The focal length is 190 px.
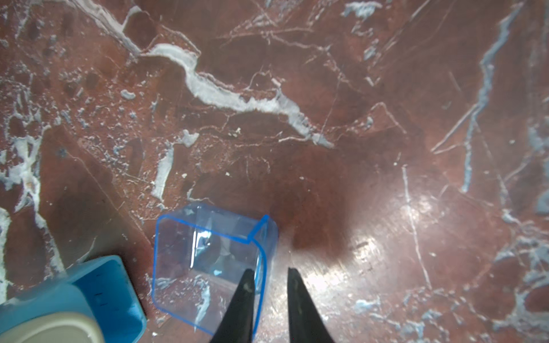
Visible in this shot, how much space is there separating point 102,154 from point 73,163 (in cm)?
2.7

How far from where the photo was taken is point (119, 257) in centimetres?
13.7

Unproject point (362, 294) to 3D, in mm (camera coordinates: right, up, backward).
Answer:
(51, -64, -106)

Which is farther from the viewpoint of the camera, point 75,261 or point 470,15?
point 75,261

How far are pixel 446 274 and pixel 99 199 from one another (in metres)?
0.212

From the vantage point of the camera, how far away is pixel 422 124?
0.294 feet

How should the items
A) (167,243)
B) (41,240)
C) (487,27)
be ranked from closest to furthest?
(487,27), (167,243), (41,240)

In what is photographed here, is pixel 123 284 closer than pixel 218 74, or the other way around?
pixel 218 74

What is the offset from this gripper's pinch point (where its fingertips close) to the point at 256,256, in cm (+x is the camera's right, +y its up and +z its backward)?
(-0.8, 0.3, -1.8)

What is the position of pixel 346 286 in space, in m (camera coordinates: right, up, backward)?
(0.043, -0.061, -0.107)

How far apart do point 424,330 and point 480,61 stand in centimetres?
12.4

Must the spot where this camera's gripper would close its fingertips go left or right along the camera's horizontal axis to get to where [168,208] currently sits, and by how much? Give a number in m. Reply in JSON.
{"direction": "left", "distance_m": 0.066}

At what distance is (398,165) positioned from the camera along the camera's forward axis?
0.308 ft

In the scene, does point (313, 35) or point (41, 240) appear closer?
point (313, 35)

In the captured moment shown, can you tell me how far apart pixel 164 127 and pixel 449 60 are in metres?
0.147

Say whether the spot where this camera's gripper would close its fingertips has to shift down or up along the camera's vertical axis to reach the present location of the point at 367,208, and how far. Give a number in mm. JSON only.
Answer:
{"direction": "up", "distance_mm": 31}

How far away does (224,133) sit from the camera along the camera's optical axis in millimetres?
109

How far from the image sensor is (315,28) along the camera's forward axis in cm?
9.3

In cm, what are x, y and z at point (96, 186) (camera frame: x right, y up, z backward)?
(-11.9, -1.2, -13.3)

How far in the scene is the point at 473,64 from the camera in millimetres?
83

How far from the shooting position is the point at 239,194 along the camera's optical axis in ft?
0.369

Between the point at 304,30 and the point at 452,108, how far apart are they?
76mm

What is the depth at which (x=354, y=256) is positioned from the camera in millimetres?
104

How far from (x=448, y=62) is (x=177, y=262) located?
0.583 ft

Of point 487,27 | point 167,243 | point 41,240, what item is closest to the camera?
point 487,27

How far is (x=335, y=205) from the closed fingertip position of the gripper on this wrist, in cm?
4.8

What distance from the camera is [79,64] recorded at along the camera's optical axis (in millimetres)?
122
